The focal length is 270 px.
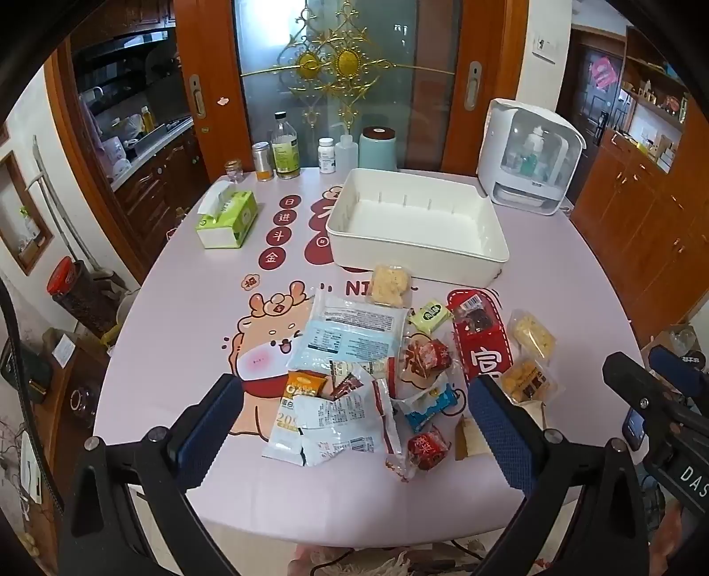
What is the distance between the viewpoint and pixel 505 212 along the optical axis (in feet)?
2.102

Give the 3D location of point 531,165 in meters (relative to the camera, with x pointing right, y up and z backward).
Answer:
(0.481, 0.360, -0.548)

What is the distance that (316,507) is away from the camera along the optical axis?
0.264 m

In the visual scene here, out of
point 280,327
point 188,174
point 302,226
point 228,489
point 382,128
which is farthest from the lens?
point 188,174

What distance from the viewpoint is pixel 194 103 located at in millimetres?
580

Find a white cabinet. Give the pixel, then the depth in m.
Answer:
[532, 155], 0.531 m

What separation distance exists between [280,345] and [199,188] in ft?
6.080

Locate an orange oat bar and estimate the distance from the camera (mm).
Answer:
(304, 386), 347 mm

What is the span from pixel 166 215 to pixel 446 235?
64.07 inches

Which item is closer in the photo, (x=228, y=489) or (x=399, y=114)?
(x=228, y=489)

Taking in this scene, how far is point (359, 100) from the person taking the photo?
62.1cm

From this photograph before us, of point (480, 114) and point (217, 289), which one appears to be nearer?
point (217, 289)

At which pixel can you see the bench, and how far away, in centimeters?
(186, 319), 43.0 centimeters

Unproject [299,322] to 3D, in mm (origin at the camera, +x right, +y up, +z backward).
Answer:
(-85, -35, -430)

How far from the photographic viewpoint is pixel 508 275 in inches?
19.49

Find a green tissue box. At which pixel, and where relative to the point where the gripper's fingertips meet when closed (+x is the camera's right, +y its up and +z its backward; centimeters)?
(228,219), offset (-25.1, 19.8, -36.7)

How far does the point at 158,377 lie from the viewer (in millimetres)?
359

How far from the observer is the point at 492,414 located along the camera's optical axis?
0.084 m

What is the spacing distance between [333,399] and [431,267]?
0.892 feet

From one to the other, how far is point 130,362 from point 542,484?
56.8 cm

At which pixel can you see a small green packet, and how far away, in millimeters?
(430, 316), 417 millimeters

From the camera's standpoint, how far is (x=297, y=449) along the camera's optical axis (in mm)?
297

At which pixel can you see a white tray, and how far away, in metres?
[417,251], 0.426 metres
